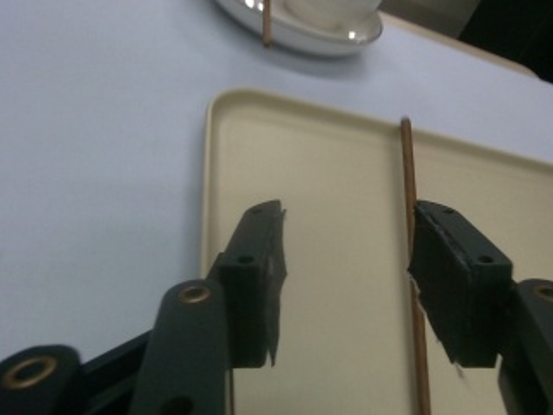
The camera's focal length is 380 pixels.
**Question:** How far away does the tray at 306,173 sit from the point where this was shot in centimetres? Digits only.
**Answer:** 22.8

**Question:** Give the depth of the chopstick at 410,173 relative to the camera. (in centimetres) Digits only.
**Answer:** 25.8

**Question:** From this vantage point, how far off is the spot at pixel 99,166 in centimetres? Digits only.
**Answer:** 19.0

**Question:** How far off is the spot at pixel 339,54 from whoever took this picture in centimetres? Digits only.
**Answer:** 32.3

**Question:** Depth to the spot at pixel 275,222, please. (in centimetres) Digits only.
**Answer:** 9.6

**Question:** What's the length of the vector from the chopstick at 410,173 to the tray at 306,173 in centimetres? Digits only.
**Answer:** 8.2

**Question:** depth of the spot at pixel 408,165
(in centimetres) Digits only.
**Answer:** 26.3

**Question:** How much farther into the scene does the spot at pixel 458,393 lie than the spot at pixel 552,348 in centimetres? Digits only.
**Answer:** 11.8

